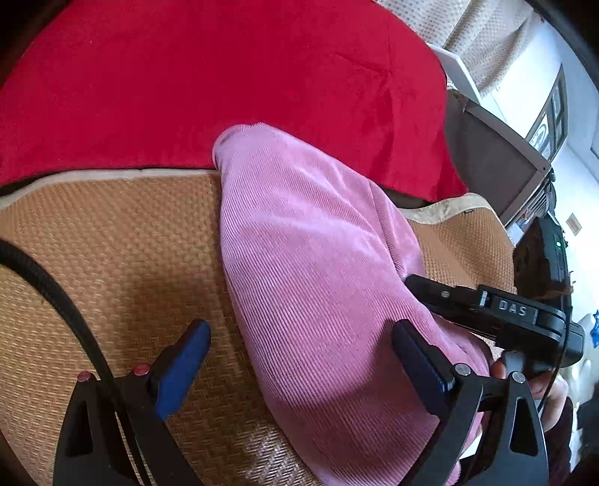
Pixel (392,134) is farther from the camera than pixel (106,297) by 0.279 metres.
Pixel (414,110) appears at a camera distance of 0.429 metres.
The estimated depth of pixel (293,280) from the camera is 0.127 metres.
From the lens, pixel (409,393) is about 0.092 metres away.
The Euclidean distance from pixel (392,134) to pixel (340,122) measures 0.132 metres.
